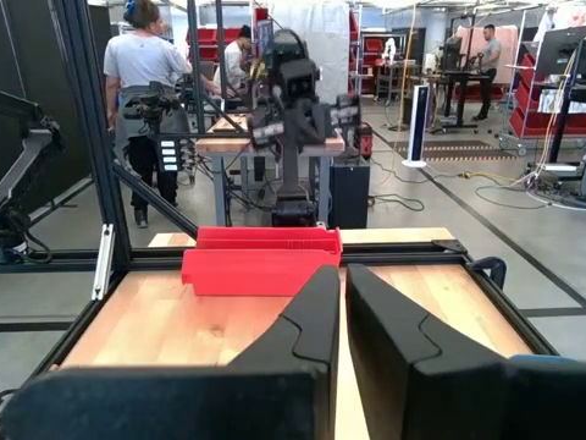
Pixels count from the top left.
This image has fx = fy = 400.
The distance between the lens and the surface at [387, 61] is 5.07 m.
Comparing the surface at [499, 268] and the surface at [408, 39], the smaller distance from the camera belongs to the surface at [499, 268].
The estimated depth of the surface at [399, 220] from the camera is 3.13 m.
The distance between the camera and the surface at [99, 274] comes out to 0.75 m.
